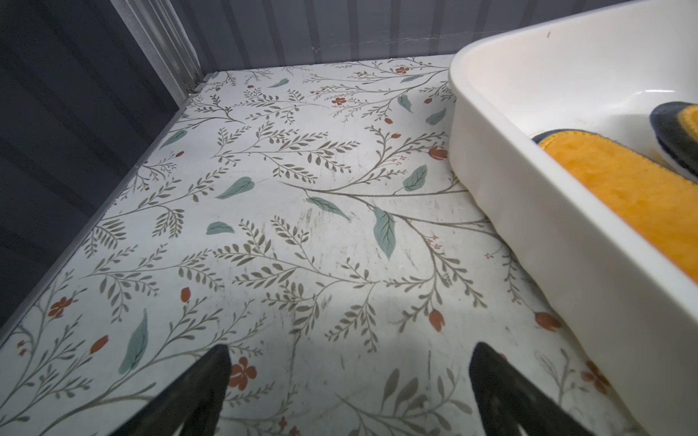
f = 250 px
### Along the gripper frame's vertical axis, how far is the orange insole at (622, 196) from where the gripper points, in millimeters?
up 40

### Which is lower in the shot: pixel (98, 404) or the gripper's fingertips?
pixel (98, 404)

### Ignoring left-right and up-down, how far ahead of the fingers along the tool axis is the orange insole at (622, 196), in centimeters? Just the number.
5.5

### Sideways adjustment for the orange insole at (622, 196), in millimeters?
right 142

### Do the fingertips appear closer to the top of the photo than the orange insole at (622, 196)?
no

